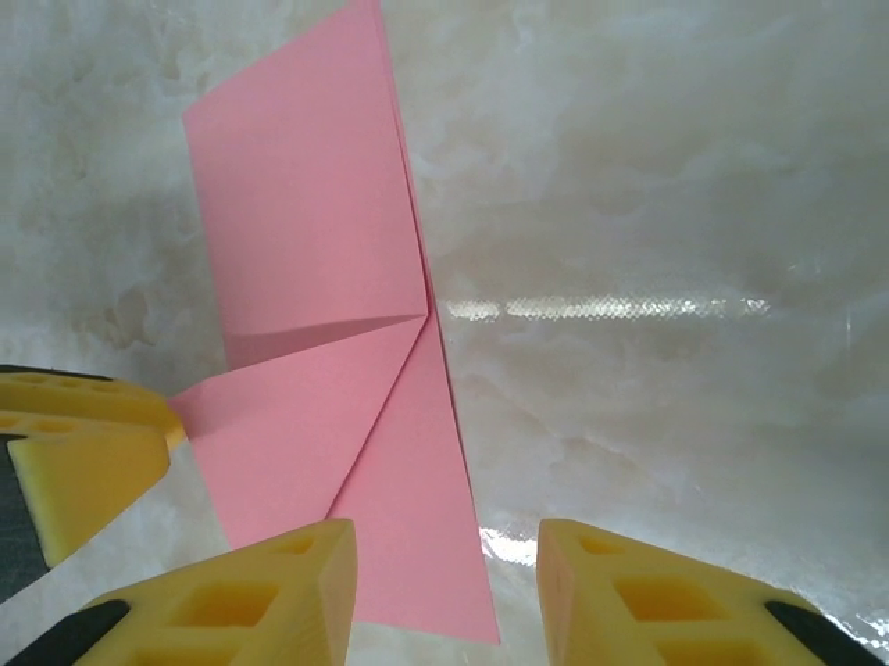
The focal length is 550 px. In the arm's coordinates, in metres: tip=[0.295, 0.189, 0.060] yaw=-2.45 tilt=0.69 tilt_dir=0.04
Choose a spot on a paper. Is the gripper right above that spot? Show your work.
Paper: at (328, 422)
Where the gripper would land: (563, 468)
Error right in the image ≈ -0.082 m
Error up in the image ≈ 0.003 m
Image right, in the arm's axes = (cos(yaw), sin(yaw)) = (cos(-2.45), sin(-2.45)) = (-0.770, -0.638)
Image up, in the arm's axes = (-sin(yaw), cos(yaw)) = (0.638, -0.770)
Move = error right × image right + error up × image up = -0.082 × (-0.770, -0.638) + 0.003 × (0.638, -0.770) = (0.065, 0.050) m
New position = tip + move = (0.295, 0.189) + (0.065, 0.050) = (0.360, 0.239) m
Distance to move = √(0.065² + 0.050²) = 0.082 m
Lined up (within 0.02 m)? 0.082 ≥ 0.02, so no
